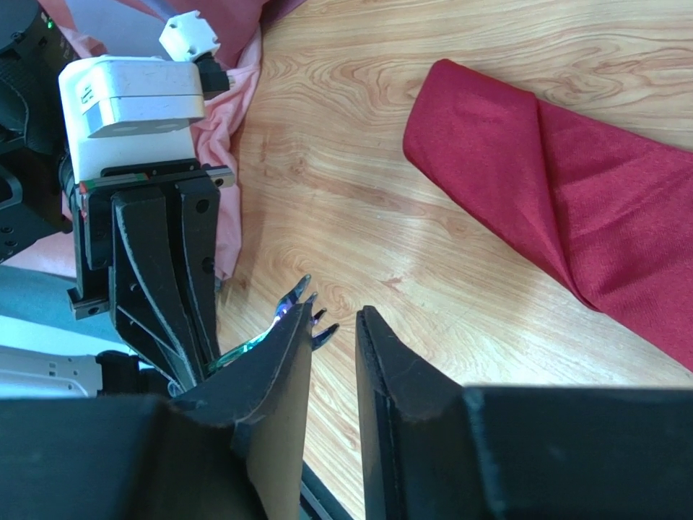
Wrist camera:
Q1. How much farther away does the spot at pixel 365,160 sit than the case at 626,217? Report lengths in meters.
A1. approx. 0.182 m

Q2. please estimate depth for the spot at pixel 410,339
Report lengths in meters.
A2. approx. 0.365 m

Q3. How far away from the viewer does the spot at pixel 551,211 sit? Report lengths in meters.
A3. approx. 0.261 m

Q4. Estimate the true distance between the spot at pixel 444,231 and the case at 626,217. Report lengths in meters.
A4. approx. 0.129 m

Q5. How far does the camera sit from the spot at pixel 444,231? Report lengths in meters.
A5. approx. 0.349 m

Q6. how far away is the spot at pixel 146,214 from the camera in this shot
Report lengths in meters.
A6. approx. 0.212 m

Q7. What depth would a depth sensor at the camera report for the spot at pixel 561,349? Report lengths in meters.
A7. approx. 0.275 m

